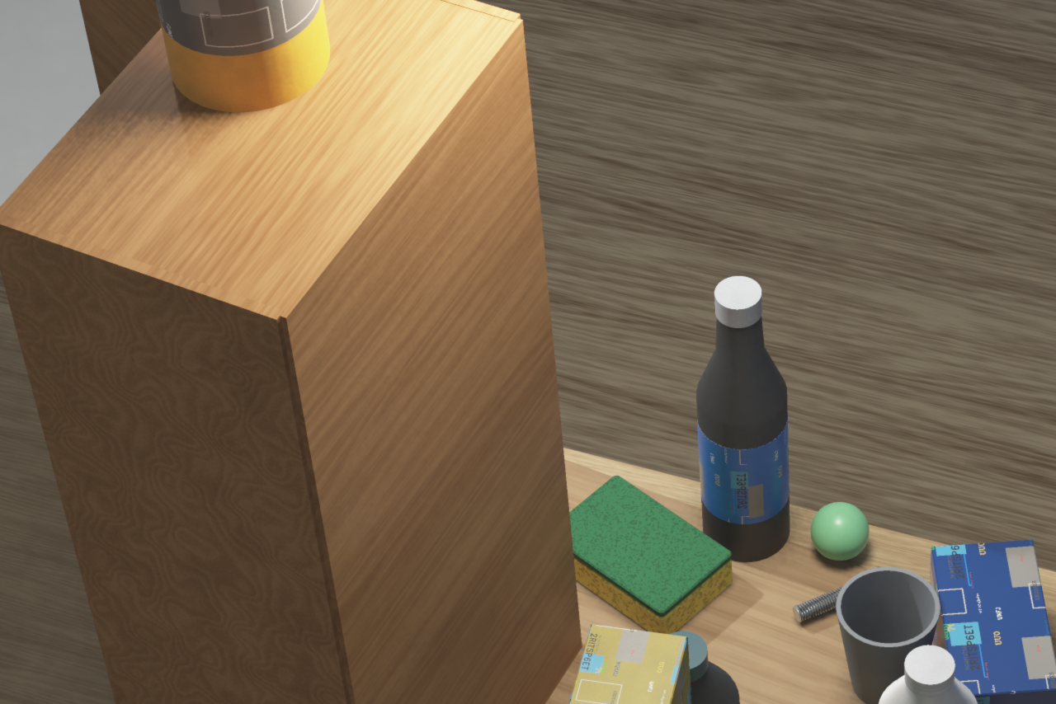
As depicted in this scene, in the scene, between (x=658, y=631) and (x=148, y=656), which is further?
(x=658, y=631)

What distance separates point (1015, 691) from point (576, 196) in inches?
71.83

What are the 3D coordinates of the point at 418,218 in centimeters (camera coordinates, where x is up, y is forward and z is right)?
(7.2, 172.2, -5.8)

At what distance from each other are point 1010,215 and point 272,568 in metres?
2.064

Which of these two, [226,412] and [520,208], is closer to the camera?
[226,412]

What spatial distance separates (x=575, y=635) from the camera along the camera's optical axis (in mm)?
2140

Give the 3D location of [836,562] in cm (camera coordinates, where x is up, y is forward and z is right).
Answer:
(-14.3, 219.3, 21.0)

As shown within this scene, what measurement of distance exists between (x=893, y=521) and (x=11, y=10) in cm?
106.8

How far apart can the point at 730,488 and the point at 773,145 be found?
1709 millimetres

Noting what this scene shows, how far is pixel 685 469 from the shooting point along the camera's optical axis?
11.384ft

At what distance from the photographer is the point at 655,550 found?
2.171 m

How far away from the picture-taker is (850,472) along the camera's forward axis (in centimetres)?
345.0

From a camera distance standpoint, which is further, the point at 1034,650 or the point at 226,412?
the point at 1034,650

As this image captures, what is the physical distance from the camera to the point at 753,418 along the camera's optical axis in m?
2.098

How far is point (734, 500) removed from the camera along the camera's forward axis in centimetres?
215.5

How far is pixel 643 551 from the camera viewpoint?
2.171 m

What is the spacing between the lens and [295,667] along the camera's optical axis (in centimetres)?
184.2

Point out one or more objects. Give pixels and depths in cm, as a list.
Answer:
- sponge [645,557]: 216.7 cm
- cup [883,626]: 211.6 cm
